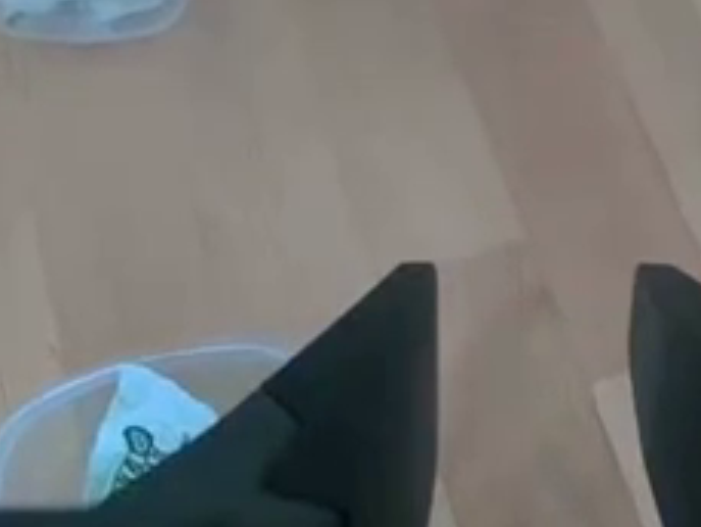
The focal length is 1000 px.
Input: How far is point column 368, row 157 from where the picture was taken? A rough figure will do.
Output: 0.30 m.
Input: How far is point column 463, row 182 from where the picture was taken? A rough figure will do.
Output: 0.30 m.
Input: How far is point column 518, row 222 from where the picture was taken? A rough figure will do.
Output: 0.29 m.
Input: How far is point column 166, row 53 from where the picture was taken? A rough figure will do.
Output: 0.32 m.
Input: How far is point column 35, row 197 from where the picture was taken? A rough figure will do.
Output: 0.31 m.
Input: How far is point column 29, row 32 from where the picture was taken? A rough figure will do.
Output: 0.32 m.
